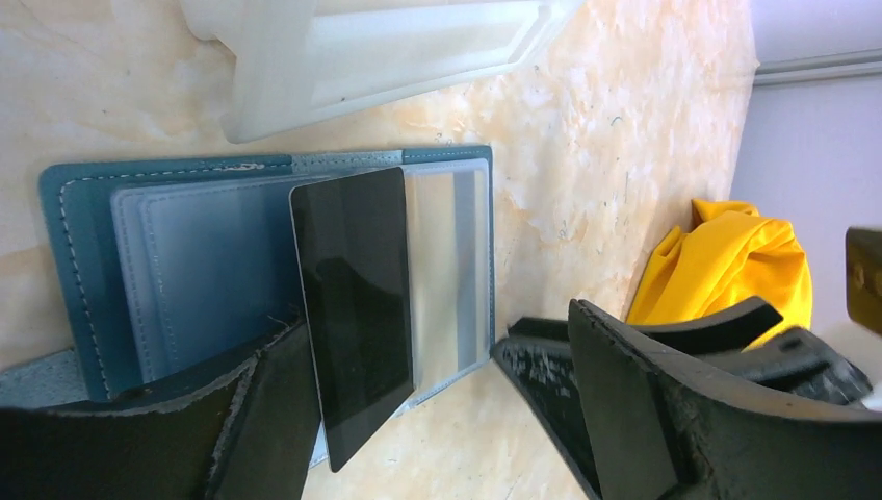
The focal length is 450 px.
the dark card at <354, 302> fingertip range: 0.03 metres
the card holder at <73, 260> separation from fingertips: 0.10 metres
